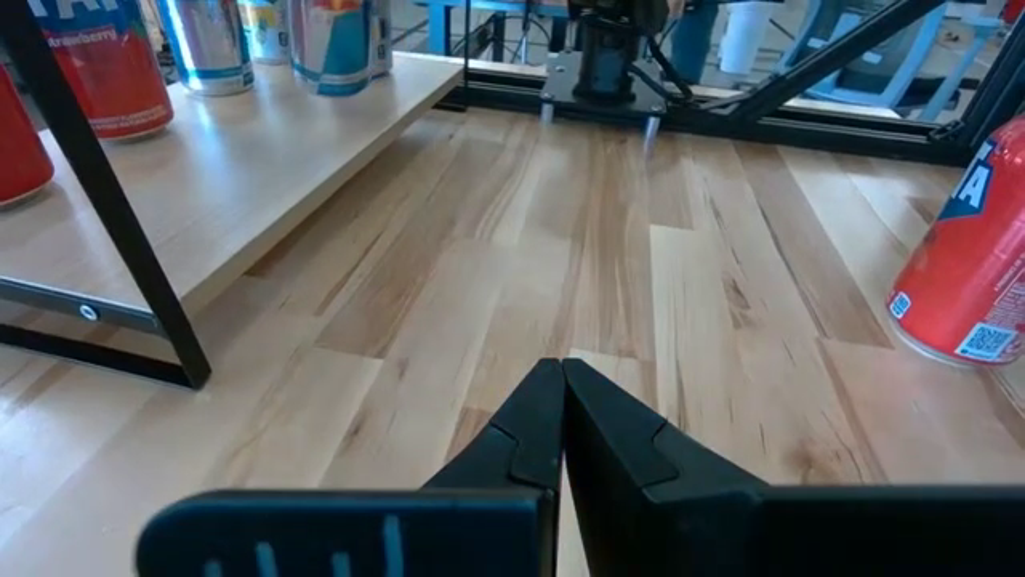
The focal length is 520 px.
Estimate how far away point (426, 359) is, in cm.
25.7
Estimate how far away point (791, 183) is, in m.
0.46
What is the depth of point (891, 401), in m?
0.25
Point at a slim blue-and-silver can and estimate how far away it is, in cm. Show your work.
Location: (200, 29)
Opposite edges: (174, 52), (244, 35)
Size in the image = √((244 - 174)² + (52 - 35)²) = 72 px
Real size ≈ 5.1 cm
Depth = focal length · real size / size in the image = 520 · 5.1 / 72 = 36.8 cm
